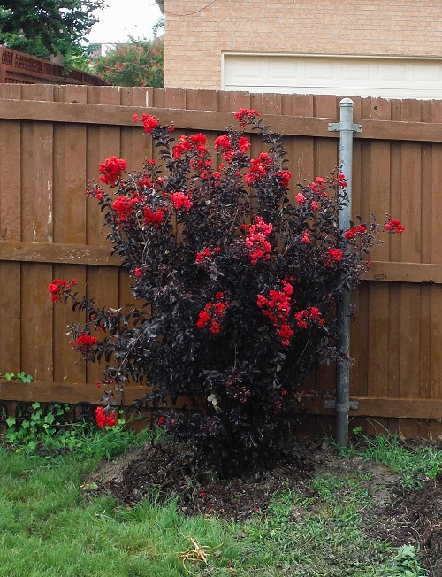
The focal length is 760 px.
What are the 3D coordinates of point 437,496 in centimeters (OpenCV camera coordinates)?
(106, 102, 373)

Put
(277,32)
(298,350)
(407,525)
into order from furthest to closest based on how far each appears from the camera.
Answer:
(277,32) > (298,350) > (407,525)

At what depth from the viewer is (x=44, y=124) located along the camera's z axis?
474cm

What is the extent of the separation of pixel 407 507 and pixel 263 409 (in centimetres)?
89

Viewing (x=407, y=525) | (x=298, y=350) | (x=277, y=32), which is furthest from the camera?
(x=277, y=32)

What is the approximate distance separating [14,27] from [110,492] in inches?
390

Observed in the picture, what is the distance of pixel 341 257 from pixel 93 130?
5.81 feet

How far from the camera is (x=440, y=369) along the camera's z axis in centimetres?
484

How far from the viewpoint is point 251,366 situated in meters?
3.95

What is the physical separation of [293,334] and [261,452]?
69 centimetres

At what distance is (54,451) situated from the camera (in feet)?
15.3

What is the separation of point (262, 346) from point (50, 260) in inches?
63.1

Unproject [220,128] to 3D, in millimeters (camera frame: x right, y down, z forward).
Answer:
(-3, -977, 4656)

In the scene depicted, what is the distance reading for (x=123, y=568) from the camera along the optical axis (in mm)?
3184

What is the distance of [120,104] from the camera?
4.71m

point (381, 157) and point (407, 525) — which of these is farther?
point (381, 157)

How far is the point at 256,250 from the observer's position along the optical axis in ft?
12.2

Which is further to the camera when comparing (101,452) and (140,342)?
(101,452)

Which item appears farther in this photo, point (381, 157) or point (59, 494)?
point (381, 157)

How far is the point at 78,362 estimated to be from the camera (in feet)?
15.8

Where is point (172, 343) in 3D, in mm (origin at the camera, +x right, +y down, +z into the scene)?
(-248, 285, 3920)

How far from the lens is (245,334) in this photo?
4.03 m

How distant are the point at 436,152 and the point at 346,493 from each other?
7.17ft
